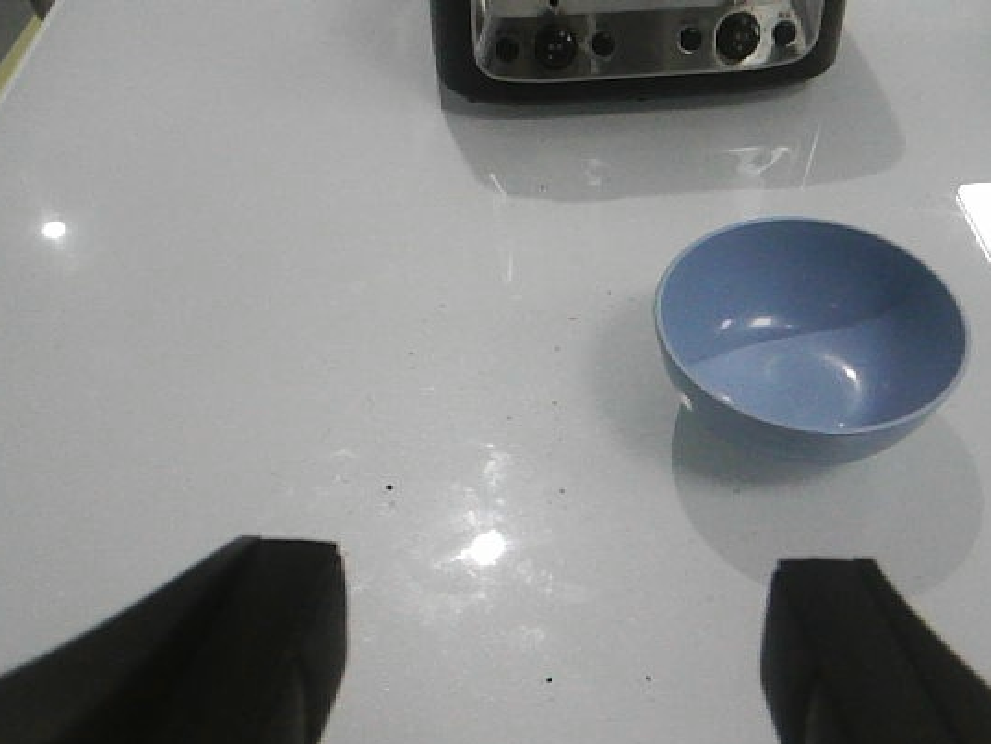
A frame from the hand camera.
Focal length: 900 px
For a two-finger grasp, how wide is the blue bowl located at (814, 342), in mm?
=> Approximately 131 mm
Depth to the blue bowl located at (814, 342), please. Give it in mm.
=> Approximately 452 mm
